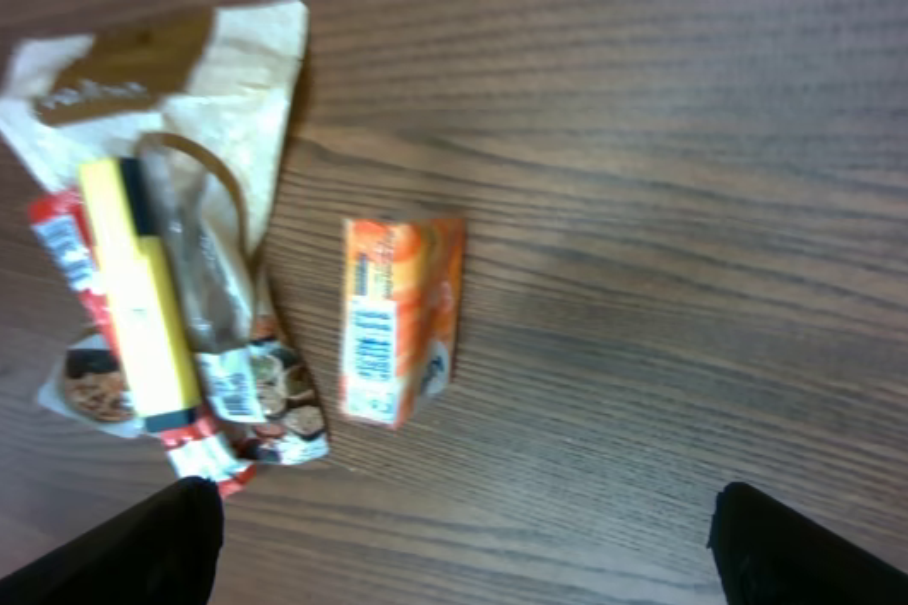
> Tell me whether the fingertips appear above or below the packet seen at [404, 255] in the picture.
below
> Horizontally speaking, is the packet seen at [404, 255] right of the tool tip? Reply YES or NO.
NO
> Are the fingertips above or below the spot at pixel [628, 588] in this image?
above
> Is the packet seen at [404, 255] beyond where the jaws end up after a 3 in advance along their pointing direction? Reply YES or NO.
YES
